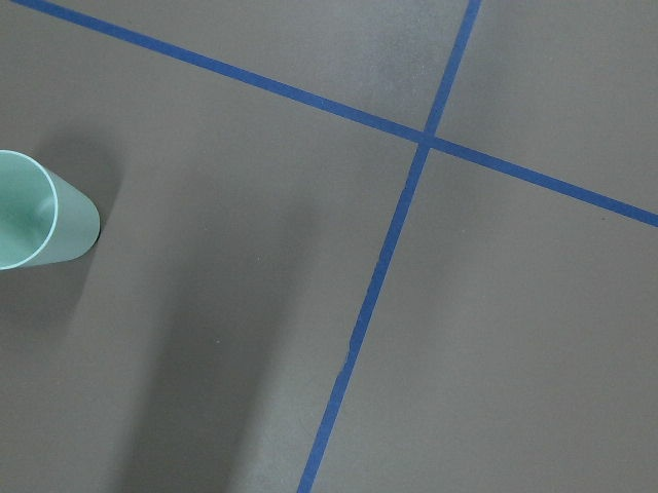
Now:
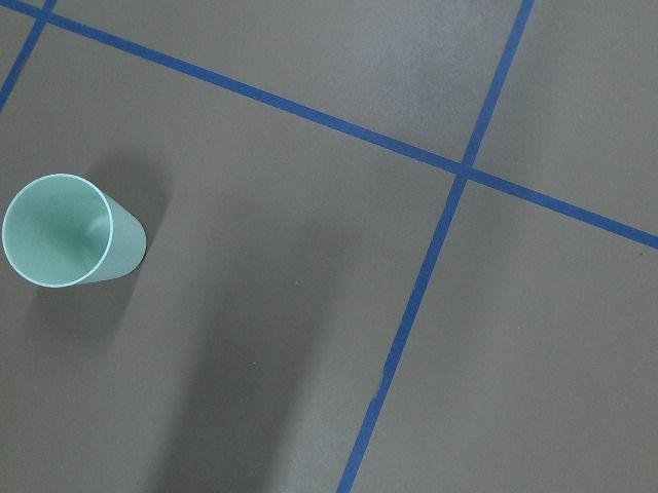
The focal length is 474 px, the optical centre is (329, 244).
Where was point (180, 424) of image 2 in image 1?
[143, 407]
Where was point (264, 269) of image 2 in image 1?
[225, 246]
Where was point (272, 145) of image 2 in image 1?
[229, 117]
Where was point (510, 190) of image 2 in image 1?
[472, 158]
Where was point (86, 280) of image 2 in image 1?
[33, 262]
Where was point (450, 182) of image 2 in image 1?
[413, 151]
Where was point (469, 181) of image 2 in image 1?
[431, 149]
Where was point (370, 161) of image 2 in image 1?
[331, 132]
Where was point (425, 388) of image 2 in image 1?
[391, 360]
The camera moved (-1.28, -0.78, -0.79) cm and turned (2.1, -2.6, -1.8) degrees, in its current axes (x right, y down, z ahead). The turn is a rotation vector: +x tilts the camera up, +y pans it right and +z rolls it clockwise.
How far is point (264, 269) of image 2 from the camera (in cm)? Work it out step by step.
Same point in image 1: (225, 246)
Lens distortion: small
Without the rotation = (225, 246) rotated by (-2.1, 2.6, 1.8) degrees = (247, 260)
Parallax in x = 247 - 264 = -17 px
Pixels from centre = 247 - 329 = -82 px
Depth = (focal length * move right - pixels from centre * move ahead) / parallax = (474 * (-1.28) - (-82) * (-0.79)) / (-17) = (-606.72 - 64.78) / (-17) = -671.5 / (-17) = 39.5 cm
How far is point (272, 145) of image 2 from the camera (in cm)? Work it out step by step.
Same point in image 1: (229, 117)
Lens distortion: small
Without the rotation = (229, 117) rotated by (-2.1, 2.6, 1.8) degrees = (256, 134)
Parallax in x = 256 - 272 = -16 px
Pixels from centre = 256 - 329 = -73 px
Depth = (focal length * move right - pixels from centre * move ahead) / parallax = (474 * (-1.28) - (-73) * (-0.79)) / (-16) = (-606.72 - 57.67) / (-16) = -664.39 / (-16) = 41.5 cm
